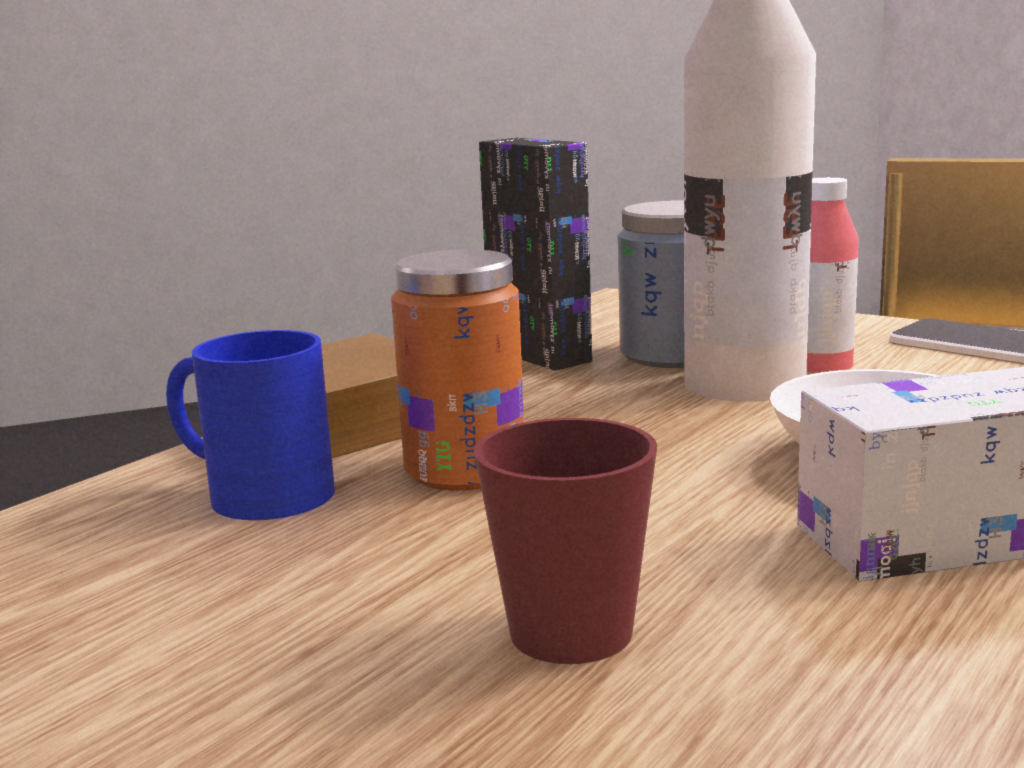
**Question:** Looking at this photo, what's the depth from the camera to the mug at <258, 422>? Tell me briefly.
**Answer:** About 63.2 cm.

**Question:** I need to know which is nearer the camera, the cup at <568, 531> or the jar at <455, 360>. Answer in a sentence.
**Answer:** The cup is closer to the camera.

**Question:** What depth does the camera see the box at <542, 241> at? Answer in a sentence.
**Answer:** Its depth is about 88.8 cm.

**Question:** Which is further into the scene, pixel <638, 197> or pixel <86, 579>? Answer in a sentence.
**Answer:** Pixel <638, 197> is the more distant one.

